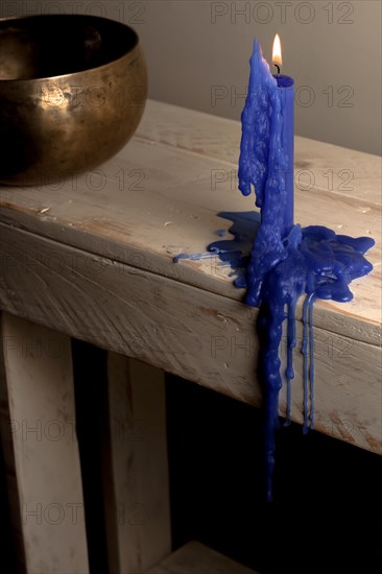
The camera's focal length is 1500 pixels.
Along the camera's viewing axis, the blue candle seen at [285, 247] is one thousand one hundred forty-two millimetres out.
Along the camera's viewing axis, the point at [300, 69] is one thousand four hundred thirty-one millimetres out.
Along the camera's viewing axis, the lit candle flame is one thousand ninety-eight millimetres out.
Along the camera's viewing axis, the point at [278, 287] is one thousand one hundred thirteen millimetres out.
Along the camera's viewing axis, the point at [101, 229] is one thousand two hundred thirty millimetres out.
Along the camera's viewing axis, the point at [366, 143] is one thousand four hundred eighteen millimetres out.
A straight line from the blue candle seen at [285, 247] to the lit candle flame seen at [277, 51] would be one hundred forty-nine millimetres long.
